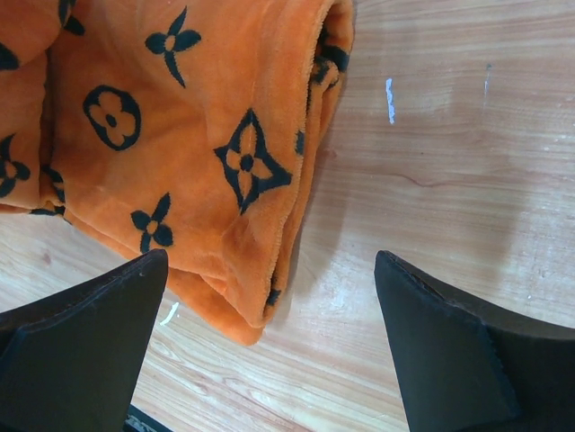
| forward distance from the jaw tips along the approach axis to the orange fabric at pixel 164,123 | 12.6 centimetres |
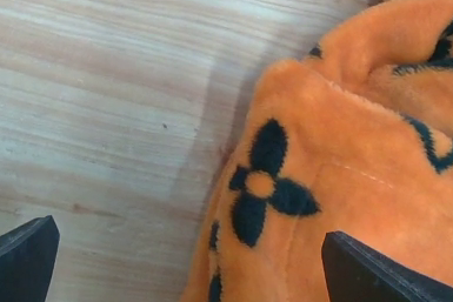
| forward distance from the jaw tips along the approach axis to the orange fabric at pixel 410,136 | 4.8 centimetres |
